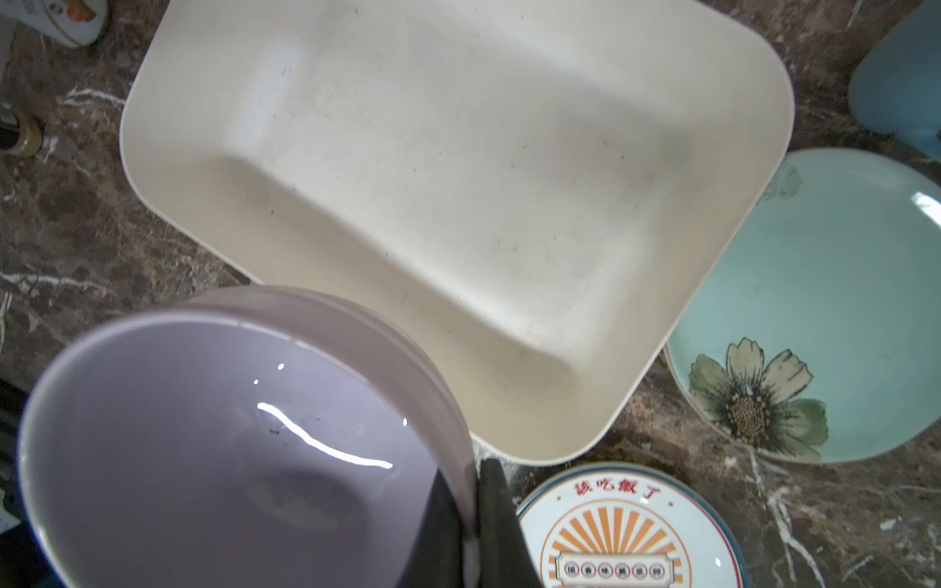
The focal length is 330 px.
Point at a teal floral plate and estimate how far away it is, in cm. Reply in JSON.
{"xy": [805, 341], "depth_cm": 23.4}
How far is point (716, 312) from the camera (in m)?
0.239
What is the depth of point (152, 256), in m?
0.309
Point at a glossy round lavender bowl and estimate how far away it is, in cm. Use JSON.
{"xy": [220, 460], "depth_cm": 11.7}
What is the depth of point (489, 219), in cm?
26.3
